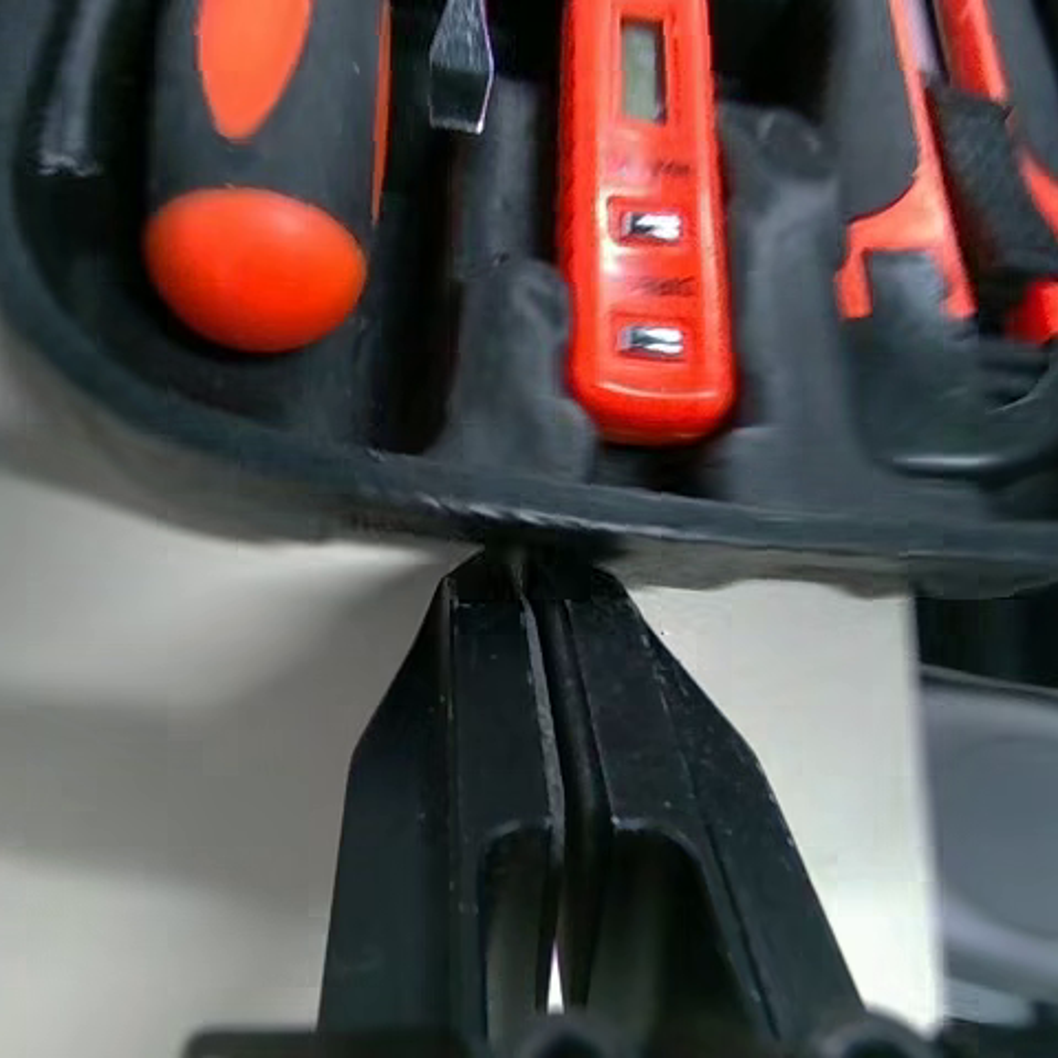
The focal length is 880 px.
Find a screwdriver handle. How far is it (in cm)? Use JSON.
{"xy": [265, 199], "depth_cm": 8.6}
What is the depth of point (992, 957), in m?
0.252
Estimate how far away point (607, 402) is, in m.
0.095
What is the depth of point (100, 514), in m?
0.100
